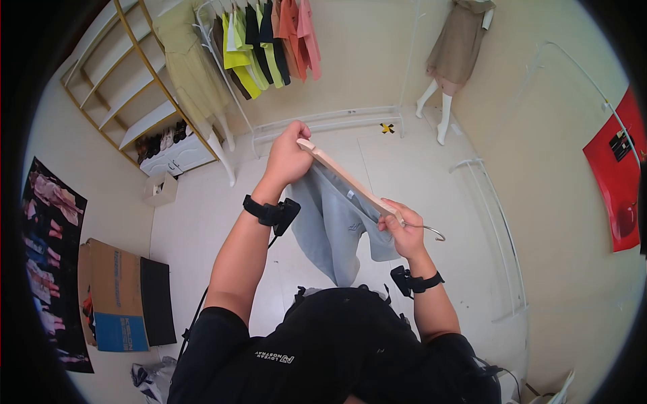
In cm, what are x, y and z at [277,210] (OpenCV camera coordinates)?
(-10.4, 0.3, 34.9)

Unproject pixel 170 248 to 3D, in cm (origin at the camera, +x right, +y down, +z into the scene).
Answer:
(-158.2, 38.0, 146.8)

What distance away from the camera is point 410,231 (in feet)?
1.144

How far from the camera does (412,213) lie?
0.352 m

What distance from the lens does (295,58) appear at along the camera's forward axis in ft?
3.247

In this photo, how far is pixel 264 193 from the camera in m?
0.319

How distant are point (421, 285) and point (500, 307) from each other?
1426 millimetres

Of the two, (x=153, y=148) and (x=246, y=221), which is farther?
(x=153, y=148)

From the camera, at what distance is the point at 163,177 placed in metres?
1.559

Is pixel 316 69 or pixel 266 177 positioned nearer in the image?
pixel 266 177

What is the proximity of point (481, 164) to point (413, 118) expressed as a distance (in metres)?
0.821

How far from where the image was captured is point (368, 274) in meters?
1.319

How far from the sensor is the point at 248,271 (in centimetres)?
30.6

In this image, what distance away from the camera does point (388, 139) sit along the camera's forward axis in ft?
5.846

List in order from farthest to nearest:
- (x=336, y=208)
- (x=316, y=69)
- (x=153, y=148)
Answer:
(x=153, y=148)
(x=316, y=69)
(x=336, y=208)

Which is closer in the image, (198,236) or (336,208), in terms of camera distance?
(336,208)

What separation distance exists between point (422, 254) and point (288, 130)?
32.6 cm

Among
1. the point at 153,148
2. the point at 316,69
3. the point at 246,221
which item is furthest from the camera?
the point at 153,148

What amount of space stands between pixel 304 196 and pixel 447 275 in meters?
1.441

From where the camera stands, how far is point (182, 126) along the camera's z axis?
1.456 metres

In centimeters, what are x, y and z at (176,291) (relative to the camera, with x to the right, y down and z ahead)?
(-148.1, 76.2, 136.6)

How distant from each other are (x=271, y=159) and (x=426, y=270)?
1.135 feet

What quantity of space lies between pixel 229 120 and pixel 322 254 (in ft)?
5.254
